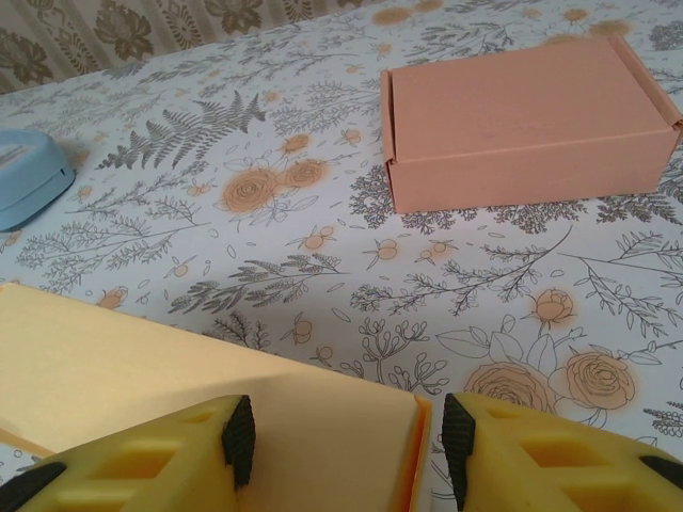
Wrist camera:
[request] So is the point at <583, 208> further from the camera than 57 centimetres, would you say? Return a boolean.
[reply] false
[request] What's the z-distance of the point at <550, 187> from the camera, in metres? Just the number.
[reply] 0.237
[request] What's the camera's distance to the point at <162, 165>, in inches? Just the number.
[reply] 13.7
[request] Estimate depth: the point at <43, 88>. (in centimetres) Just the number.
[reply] 49.9
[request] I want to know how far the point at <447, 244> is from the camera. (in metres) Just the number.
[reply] 0.243
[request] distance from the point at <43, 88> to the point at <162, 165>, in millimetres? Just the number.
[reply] 290
